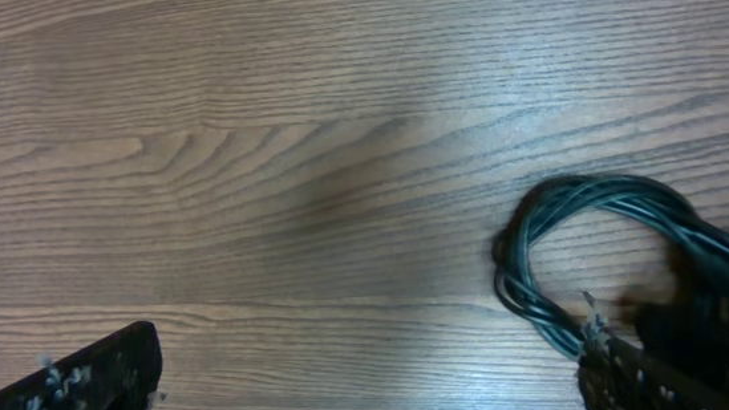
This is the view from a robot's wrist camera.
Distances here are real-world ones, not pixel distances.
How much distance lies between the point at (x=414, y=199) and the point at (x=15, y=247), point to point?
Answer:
They're about 30.9 centimeters apart.
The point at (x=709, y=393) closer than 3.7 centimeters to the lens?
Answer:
No.
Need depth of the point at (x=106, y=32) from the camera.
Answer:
Its depth is about 30.0 centimeters.
